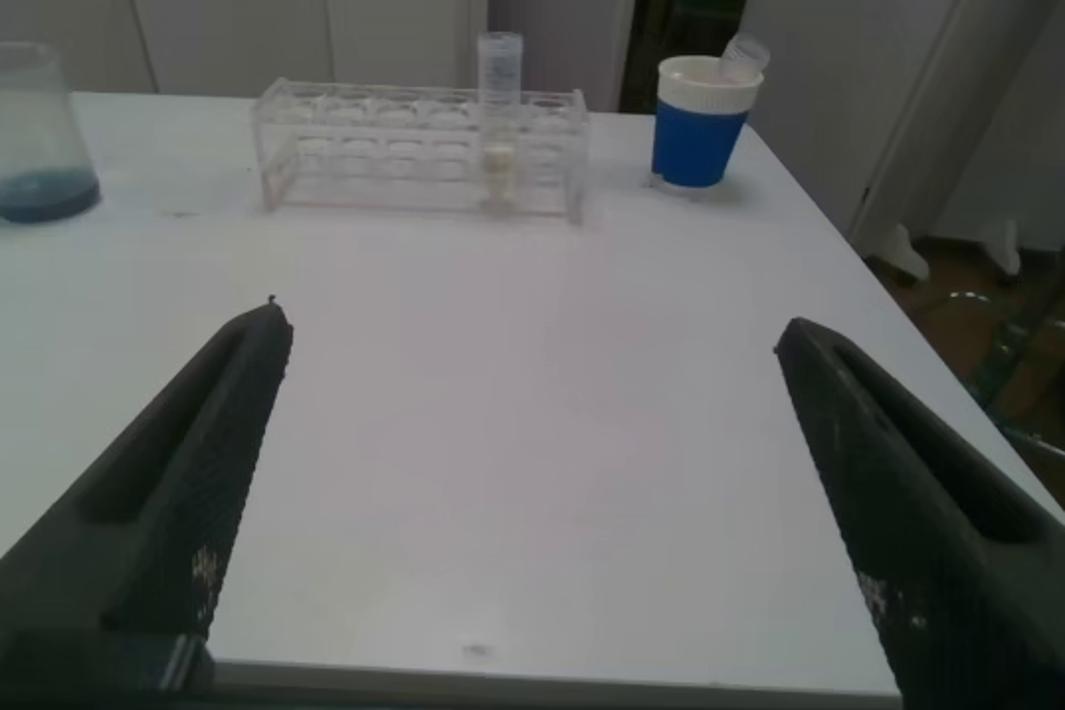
### Could a parallel gripper set to 0.04 m close around the blue-and-white paper cup?
No.

### So how far is the emptied graduated tube at 499,46 from the blue-and-white paper cup at 703,103? Report lengths in m. Just the number.
0.16

### Report the longest visible dimension of the blue-and-white paper cup. Report lengths in m. Just the number.
0.10

